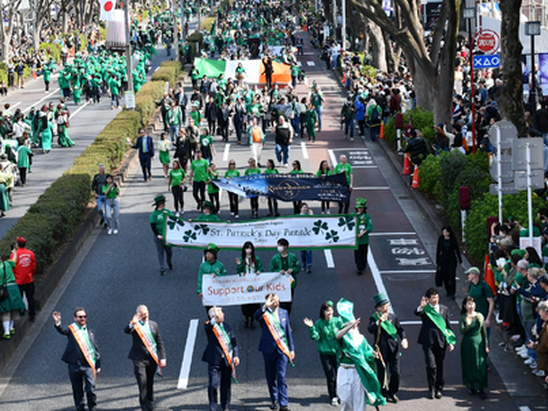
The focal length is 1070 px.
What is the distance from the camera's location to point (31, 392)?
1371 cm

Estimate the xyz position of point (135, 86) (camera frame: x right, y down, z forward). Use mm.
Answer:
(-6337, -5437, 48763)

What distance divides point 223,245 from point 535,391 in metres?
6.47

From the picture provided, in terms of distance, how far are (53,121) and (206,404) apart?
24.3m

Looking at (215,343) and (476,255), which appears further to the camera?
(476,255)

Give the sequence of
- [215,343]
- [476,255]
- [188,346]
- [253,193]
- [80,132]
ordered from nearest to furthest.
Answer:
1. [215,343]
2. [188,346]
3. [476,255]
4. [253,193]
5. [80,132]

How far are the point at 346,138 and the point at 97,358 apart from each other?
79.7 ft

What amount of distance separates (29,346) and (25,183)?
13.7 m

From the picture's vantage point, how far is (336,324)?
12399 millimetres

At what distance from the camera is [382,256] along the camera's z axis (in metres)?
20.4

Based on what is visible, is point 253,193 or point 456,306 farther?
point 253,193

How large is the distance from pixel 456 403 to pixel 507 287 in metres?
2.31

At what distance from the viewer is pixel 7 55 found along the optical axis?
5890cm

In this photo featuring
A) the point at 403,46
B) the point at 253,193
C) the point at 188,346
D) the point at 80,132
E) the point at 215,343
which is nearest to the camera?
the point at 215,343

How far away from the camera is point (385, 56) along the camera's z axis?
52.9 m

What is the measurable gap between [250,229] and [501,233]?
4115 millimetres

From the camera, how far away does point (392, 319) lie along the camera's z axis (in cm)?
1276

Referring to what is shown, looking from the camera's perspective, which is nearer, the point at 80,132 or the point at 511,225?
the point at 511,225

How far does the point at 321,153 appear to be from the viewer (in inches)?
1304

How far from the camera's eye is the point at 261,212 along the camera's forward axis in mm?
23978

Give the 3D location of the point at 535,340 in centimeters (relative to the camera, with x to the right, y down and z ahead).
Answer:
(331, 171, 1385)

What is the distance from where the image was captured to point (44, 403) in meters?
13.3

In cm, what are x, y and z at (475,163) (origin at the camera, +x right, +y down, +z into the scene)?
(420, -87, 2265)
